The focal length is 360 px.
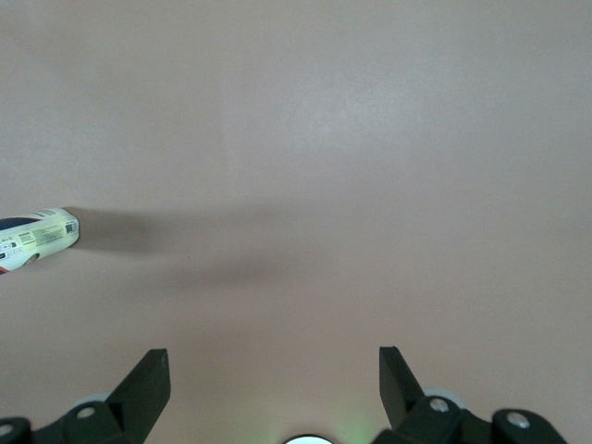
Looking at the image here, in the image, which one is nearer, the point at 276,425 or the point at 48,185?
the point at 48,185

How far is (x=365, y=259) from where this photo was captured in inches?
25.39

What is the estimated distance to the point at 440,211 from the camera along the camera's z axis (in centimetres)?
62.7

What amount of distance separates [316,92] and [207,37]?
19.5 cm

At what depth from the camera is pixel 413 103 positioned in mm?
591

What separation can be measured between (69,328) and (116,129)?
387 millimetres

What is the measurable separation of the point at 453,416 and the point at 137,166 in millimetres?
621

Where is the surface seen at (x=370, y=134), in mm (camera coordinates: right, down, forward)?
(121, -149, 601)

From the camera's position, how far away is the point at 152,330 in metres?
0.672

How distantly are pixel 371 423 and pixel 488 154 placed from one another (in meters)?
0.558

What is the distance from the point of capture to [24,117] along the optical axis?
1.945 feet

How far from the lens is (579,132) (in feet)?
1.966

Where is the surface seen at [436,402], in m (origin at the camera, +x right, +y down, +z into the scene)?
(0.041, 0.053, 0.105)

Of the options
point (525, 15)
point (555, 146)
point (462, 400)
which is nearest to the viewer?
point (525, 15)

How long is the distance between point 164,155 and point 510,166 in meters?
0.593

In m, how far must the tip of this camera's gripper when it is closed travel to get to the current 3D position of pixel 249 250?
0.483

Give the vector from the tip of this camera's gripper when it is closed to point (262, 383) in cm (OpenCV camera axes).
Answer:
(-5.9, 25.2, 53.2)

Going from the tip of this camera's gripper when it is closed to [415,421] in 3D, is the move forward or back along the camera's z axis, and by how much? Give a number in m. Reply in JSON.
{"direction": "back", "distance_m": 0.064}

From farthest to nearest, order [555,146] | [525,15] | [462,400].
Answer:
1. [462,400]
2. [555,146]
3. [525,15]

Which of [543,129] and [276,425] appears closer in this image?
[543,129]

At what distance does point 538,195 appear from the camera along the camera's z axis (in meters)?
0.621

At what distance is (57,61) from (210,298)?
1.540 feet

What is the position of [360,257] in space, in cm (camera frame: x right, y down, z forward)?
(11.1, 6.1, 64.4)

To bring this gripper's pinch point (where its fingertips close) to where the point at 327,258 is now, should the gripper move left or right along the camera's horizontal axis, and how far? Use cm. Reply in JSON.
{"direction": "right", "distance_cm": 6.4}

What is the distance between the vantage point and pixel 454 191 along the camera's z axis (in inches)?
24.43

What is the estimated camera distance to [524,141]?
60.3 centimetres
